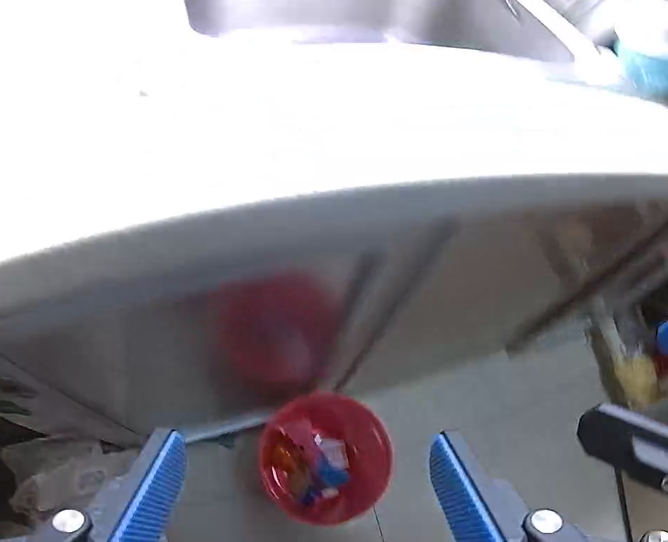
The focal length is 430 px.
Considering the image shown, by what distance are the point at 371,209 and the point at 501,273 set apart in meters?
0.28

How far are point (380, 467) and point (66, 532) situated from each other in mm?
651

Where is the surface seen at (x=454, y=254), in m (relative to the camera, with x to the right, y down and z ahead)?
(0.097, -0.014, 0.337)

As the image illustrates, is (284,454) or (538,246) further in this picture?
(284,454)

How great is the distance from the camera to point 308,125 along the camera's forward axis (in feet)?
0.62

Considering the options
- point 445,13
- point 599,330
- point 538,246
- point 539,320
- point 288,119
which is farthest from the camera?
point 599,330

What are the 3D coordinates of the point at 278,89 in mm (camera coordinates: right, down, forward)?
(-26, -90, 198)

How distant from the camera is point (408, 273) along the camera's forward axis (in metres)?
0.34

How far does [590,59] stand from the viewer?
33.0 centimetres

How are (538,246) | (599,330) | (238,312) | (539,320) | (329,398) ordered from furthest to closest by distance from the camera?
1. (599,330)
2. (539,320)
3. (329,398)
4. (538,246)
5. (238,312)

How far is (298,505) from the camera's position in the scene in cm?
66.1

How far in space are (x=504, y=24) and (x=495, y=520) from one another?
542 millimetres

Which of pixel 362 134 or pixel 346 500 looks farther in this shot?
pixel 346 500

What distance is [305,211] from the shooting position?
0.625ft

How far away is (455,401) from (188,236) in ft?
2.77

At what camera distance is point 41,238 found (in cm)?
14.5

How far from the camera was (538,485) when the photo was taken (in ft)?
2.72

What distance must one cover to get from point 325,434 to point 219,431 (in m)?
0.20

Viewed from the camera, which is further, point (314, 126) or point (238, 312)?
point (238, 312)

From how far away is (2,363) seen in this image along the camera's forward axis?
0.22 m

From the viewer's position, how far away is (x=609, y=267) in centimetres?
62.1

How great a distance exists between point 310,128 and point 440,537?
854mm

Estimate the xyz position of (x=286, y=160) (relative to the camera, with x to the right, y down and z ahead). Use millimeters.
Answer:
(-19, -46, 175)
